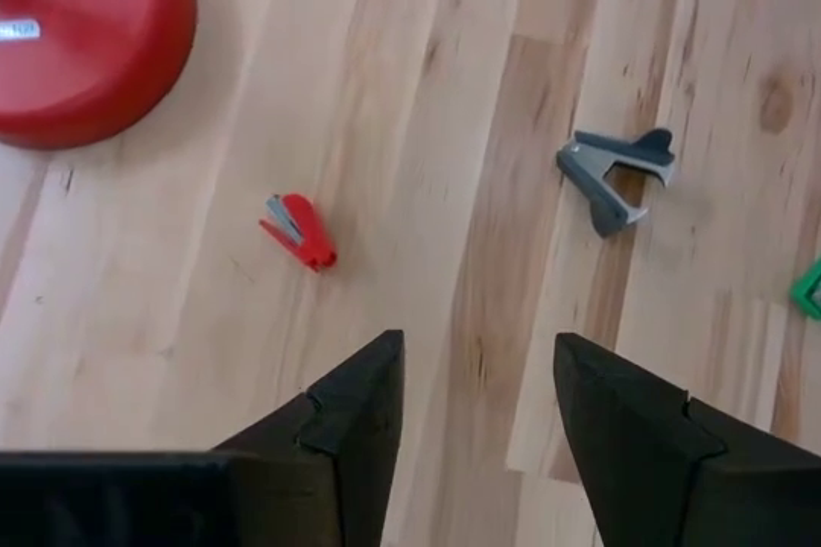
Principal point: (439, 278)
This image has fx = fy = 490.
Operator: In millimetres, what are the coordinates of the small red stapler in a camera-aligned frame (x right, y down, z forward) whose origin is the gripper's fingertip point?
Robot: (-77, -41, 133)
Operator: Express the grey stapler remover's location in a fingertip-centered frame whose axes match the camera (x right, y down, z forward). Units: millimetres.
Robot: (80, -78, 140)
